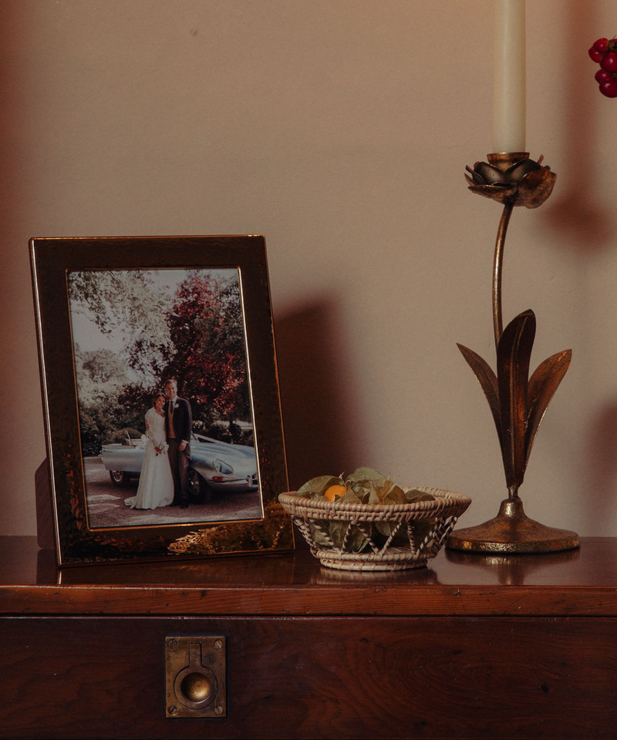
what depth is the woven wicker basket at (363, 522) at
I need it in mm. About 824 millimeters
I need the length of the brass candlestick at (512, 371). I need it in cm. About 29.3 centimeters
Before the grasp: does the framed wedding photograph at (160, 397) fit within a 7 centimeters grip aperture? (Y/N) N
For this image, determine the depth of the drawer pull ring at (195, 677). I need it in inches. About 31.6 inches
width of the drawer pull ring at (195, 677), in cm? About 3.8 centimeters
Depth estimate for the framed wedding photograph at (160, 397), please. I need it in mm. About 914 millimeters
